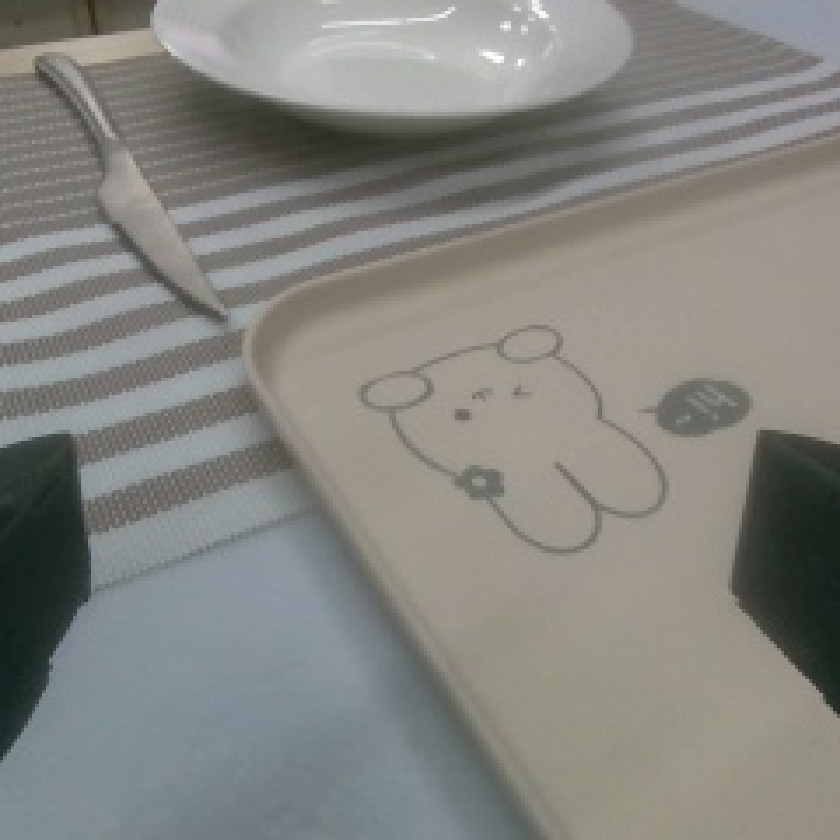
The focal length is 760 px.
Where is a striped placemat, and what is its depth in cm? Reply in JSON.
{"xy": [92, 358], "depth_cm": 22.1}
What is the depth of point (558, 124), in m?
0.336
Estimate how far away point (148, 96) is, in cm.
34.8
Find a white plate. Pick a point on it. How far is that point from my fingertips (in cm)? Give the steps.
Where the fingertips would meet: at (401, 470), depth ≈ 11.4 cm
White plate: at (379, 64), depth ≈ 37.1 cm
Ahead = object depth - fingertip depth = 37.1 - 11.4 = 25.7 cm
Right of the fingertips ≈ 1.2 cm
Down from the fingertips ≈ -18.2 cm
Distance = √(ahead² + right² + down²) = √(25.7² + 1.2² + (-18.2)²) = 31.5 cm
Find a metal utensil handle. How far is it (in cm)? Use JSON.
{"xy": [54, 64], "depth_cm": 36.2}
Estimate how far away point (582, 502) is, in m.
0.189
